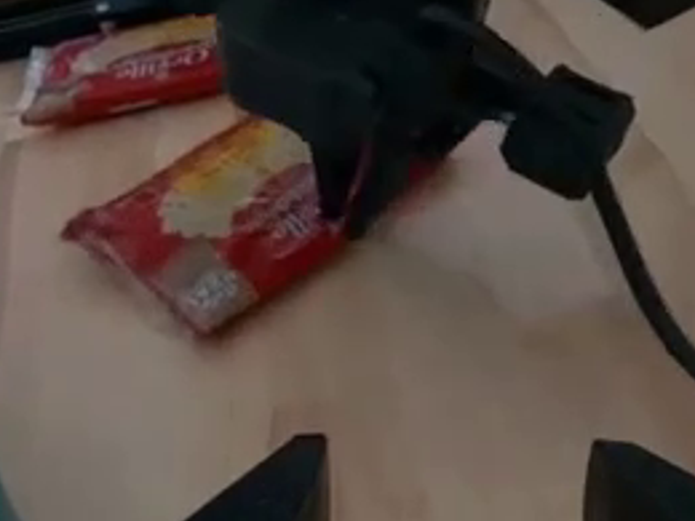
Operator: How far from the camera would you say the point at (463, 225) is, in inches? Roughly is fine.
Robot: 15 in
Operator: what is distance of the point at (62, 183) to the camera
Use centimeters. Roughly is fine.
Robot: 47 cm
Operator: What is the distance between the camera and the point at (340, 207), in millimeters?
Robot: 360 mm
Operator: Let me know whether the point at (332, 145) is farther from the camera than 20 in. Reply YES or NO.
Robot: NO
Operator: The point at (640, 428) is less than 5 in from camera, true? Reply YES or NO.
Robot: NO
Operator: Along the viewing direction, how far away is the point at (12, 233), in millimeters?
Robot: 436 mm
